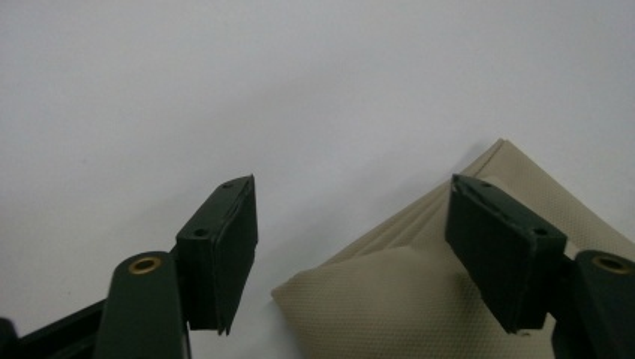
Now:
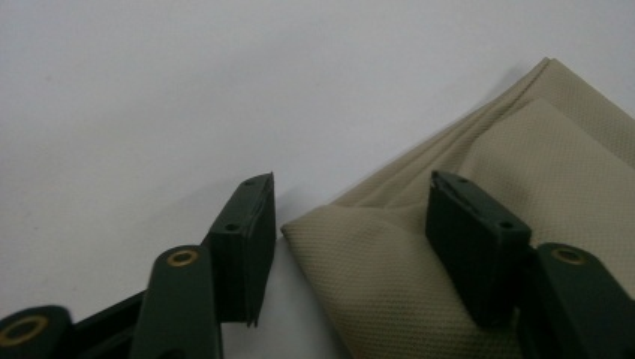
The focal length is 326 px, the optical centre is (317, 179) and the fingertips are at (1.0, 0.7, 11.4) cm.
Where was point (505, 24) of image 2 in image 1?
[469, 106]
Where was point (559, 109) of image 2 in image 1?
[509, 187]
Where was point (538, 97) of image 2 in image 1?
[493, 174]
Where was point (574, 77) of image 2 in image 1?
[522, 158]
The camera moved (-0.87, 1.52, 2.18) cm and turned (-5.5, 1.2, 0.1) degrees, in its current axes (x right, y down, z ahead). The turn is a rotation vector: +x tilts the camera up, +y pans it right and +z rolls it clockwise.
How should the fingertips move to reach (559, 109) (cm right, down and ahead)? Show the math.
Match in image 1: (509, 187)
Lens distortion: small
Without the rotation = (509, 187) rotated by (5.5, -1.2, -0.1) degrees = (500, 155)
Shift in x = 500 − 559 = -59 px
Pixels from centre = 500 − 317 = 183 px
Depth = (focal length × move right − pixels from centre × move ahead) ÷ shift = (326 × (-0.87) − 183 × 2.18) ÷ (-59) = (-283.62 − 398.94) ÷ (-59) = -682.56 ÷ (-59) = 11.6 cm
Right of the camera = (x − centre x) × depth ÷ focal length = (559 − 317) × 11.6 ÷ 326 = 8.6 cm
Down from the camera = (y − centre y) × depth ÷ focal length = (109 − 179) × 11.6 ÷ 326 = -2.5 cm
Offset = (right, down, depth) − fingertips = (8.6, -2.5, 11.6) − (1.0, 0.7, 11.4) = (7.6, -3.2, 0.2) cm
Between the fingers? no
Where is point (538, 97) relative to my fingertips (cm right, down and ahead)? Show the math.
Match in image 1: (493, 174)
Lens distortion: small
Without the rotation = (493, 174) rotated by (5.5, -1.2, -0.1) degrees = (485, 142)
Shift in x = 485 − 538 = -53 px
Pixels from centre = 485 − 317 = 168 px
Depth = (focal length × move right − pixels from centre × move ahead) ÷ shift = (326 × (-0.87) − 168 × 2.18) ÷ (-53) = (-283.62 − 366.24) ÷ (-53) = -649.86 ÷ (-53) = 12.3 cm
Right of the camera = (x − centre x) × depth ÷ focal length = (538 − 317) × 12.3 ÷ 326 = 8.3 cm
Down from the camera = (y − centre y) × depth ÷ focal length = (97 − 179) × 12.3 ÷ 326 = -3.1 cm
Offset = (right, down, depth) − fingertips = (8.3, -3.1, 12.3) − (1.0, 0.7, 11.4) = (7.3, -3.8, 0.9) cm
Between the fingers? no
